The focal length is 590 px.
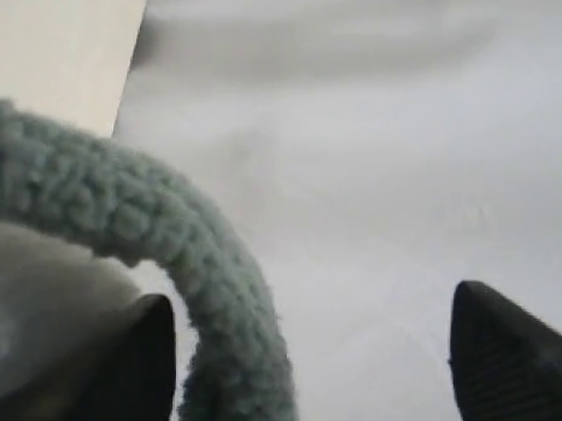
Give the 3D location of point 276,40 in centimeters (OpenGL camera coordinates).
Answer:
(-0.3, 12.2, -42.2)

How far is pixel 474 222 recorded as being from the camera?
13.97 inches

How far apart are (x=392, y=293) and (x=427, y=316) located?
0.024 metres

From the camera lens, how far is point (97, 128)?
433mm

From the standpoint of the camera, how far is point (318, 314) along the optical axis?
1.238 feet

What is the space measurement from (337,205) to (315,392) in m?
0.117

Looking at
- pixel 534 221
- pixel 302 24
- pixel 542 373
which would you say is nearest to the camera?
pixel 542 373

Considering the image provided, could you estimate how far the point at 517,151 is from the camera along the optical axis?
351 millimetres

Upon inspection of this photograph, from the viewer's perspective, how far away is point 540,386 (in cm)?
8.1

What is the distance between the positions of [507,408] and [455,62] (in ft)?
1.026

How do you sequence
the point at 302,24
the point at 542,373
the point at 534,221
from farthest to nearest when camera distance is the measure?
1. the point at 302,24
2. the point at 534,221
3. the point at 542,373

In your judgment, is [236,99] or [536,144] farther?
[236,99]

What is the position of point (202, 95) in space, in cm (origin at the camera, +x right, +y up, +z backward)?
(-5.8, 8.5, -43.8)

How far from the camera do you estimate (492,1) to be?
0.367m

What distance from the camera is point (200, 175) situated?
1.401ft

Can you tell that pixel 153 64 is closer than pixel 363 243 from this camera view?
No

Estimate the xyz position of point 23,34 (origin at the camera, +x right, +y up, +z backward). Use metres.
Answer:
(-0.152, 0.104, -0.352)

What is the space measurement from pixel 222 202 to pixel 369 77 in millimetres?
132

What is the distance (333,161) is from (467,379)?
289mm

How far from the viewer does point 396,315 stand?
14.20 inches

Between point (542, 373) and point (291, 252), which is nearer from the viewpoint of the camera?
point (542, 373)

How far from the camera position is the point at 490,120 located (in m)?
0.359
